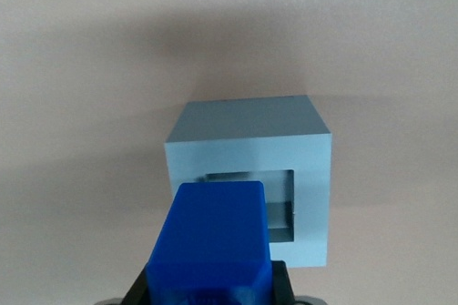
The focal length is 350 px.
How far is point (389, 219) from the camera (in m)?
0.306
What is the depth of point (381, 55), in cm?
25.1
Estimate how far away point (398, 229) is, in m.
0.310
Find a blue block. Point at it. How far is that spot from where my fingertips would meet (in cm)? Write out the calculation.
Where the fingertips would meet: pixel (217, 269), depth ≈ 15.5 cm
Blue block: pixel (208, 266), depth ≈ 12.9 cm
Forward = object depth - fingertip depth = 12.9 - 15.5 = -2.6 cm
Right of the fingertips ≈ -0.2 cm
Down from the fingertips ≈ -1.0 cm
Distance = sqrt(forward^2 + right^2 + down^2) = sqrt((-2.6)^2 + (-0.2)^2 + (-1.0)^2) = 2.8 cm
